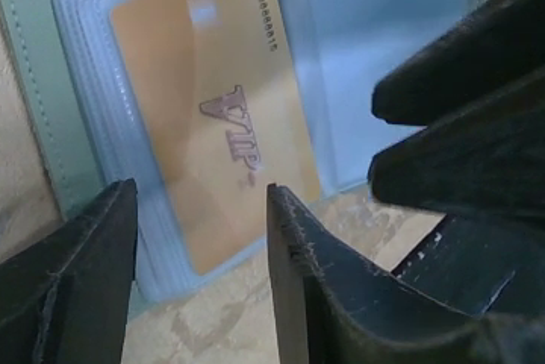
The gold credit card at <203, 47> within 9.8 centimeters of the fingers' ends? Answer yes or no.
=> yes
